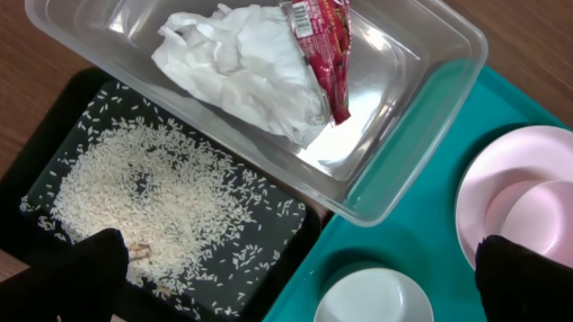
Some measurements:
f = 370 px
Straight-line range from the fingertips to the teal tray at column 411, row 242: 34.3 centimeters.
Aiming the tool tip at the white bowl at column 376, row 295 without moving forward requires 7.8 centimeters right and 27.3 centimeters down.
The gap between the jaw tips and the pink plate at column 539, row 153 is about 40.1 centimeters.
The lateral shift required before the jaws line up with the black tray at column 12, row 232 is 28.6 centimeters left.
Along the camera's viewing axis, the white bowl at column 376, row 295 is 39.6 centimeters out.
